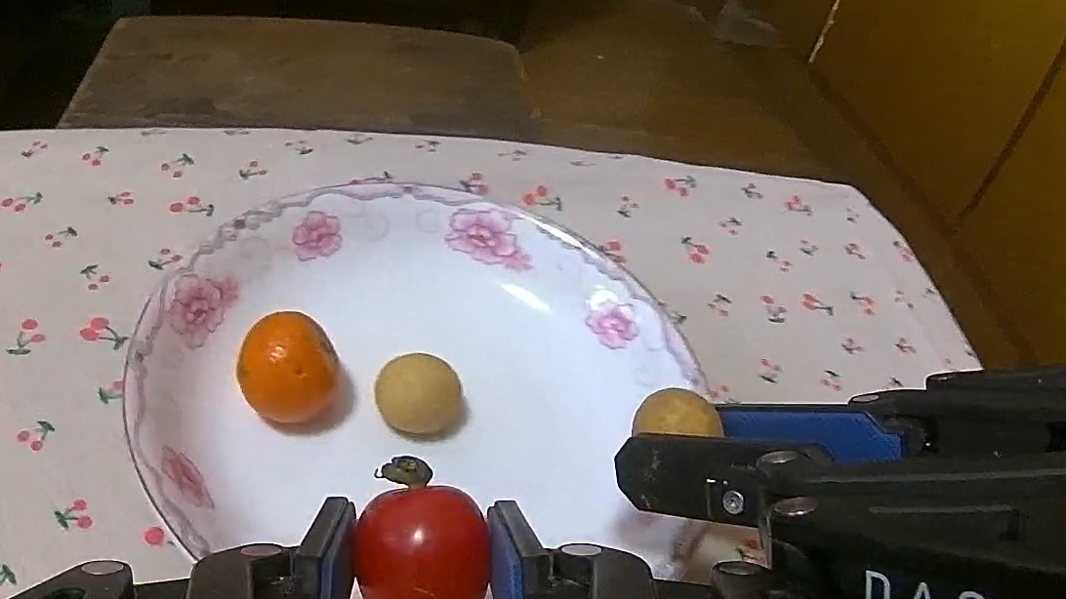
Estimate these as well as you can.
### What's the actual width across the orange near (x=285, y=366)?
3.1 centimeters

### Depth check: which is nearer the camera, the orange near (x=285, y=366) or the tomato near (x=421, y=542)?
the tomato

